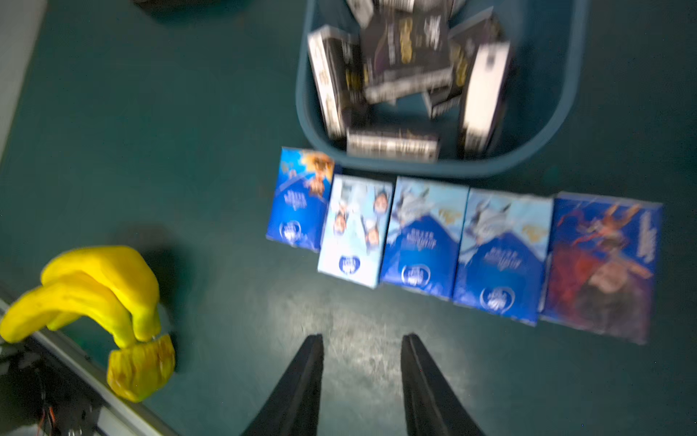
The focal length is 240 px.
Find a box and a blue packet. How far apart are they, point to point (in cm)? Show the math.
Box: at (361, 197), depth: about 18.6 cm
Blue packet: at (424, 230), depth: about 17.1 cm
Difference across the image: about 4.9 cm
Depth difference = 18.6 - 17.1 = 1.5 cm
Straight-line distance = sqrt(difference across the image^2 + depth difference^2) = sqrt(4.9^2 + 1.5^2) = 5.1 cm
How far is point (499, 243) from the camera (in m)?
0.157
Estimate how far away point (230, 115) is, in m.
0.261
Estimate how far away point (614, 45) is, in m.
0.167
